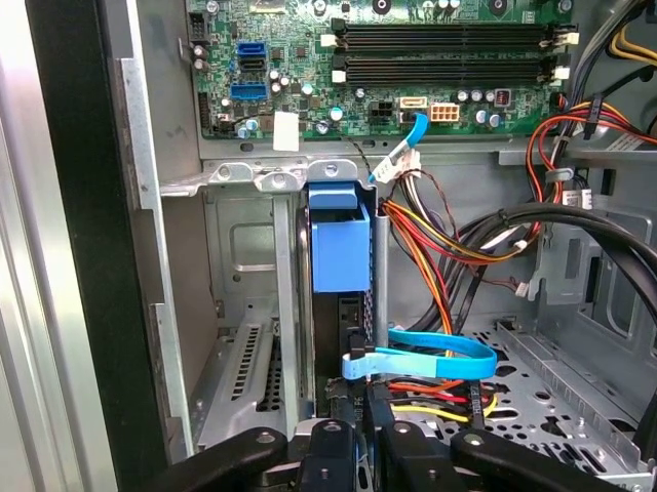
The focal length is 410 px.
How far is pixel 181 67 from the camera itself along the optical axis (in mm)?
234

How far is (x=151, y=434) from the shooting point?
5.58 inches

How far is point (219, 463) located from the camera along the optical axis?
0.303 feet

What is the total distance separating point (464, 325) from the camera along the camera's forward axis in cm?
32.5

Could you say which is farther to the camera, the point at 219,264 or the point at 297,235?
the point at 219,264

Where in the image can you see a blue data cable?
(431, 359)

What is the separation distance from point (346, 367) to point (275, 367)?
4.19 inches

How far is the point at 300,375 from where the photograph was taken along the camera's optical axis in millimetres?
165

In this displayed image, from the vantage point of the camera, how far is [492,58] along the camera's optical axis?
261 millimetres

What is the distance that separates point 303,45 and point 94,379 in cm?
22.0

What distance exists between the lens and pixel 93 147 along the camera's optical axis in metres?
0.117

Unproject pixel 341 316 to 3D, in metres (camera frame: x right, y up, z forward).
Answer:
(0.005, -0.025, 0.157)

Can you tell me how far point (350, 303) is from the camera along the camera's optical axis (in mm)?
156

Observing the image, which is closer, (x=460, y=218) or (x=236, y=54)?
(x=236, y=54)

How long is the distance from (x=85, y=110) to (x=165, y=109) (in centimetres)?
10.1

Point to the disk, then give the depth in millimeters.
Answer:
(339, 247), 146 millimeters

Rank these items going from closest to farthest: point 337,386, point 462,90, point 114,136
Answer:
point 114,136
point 337,386
point 462,90

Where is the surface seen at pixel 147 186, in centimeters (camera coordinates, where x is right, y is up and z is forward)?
(-5.7, 2.0, 12.7)

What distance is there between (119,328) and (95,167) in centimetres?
5.1
